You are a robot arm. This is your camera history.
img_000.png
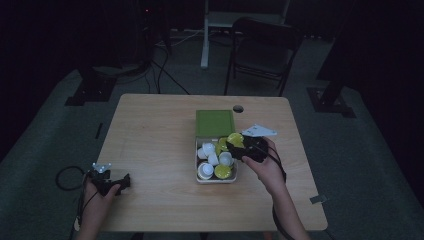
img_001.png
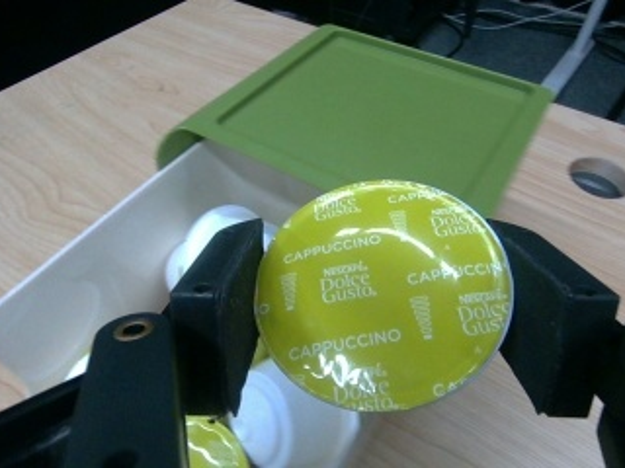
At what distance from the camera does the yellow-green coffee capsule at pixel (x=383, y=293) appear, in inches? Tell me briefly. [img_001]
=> 3.1 inches from the camera.
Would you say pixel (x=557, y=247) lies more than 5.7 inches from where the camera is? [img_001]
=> yep
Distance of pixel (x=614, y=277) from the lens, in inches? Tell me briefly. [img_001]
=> About 11.0 inches from the camera.
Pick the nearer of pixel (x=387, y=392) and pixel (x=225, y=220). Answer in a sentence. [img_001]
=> I'd say pixel (x=387, y=392).
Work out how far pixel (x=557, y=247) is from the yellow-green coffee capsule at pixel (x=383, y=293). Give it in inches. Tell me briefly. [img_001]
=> Best guess: 10.8 inches.
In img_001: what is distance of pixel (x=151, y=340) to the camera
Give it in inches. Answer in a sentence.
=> I'd estimate 2.5 inches.
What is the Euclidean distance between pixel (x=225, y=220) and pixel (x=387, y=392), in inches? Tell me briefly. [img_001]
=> Just about 5.3 inches.
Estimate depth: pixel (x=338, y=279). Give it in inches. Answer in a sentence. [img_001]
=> That's 3.2 inches.
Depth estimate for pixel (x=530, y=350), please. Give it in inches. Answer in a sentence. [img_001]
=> I'd estimate 3.0 inches.
